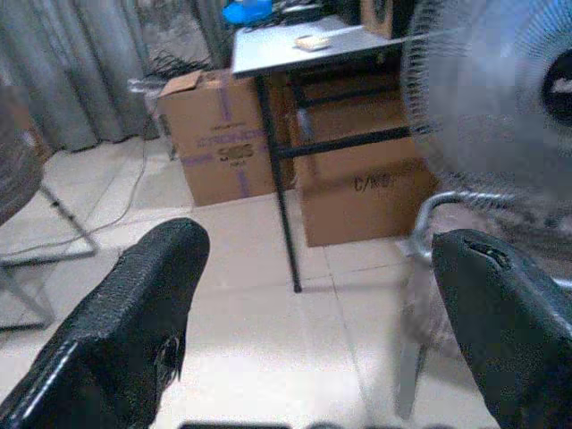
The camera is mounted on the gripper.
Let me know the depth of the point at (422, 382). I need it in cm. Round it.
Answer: 87 centimetres
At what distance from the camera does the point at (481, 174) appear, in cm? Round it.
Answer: 55 centimetres
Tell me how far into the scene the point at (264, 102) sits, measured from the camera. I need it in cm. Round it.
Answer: 85 centimetres
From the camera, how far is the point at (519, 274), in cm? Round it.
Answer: 7 centimetres
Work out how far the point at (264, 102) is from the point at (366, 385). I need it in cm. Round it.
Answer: 71 centimetres
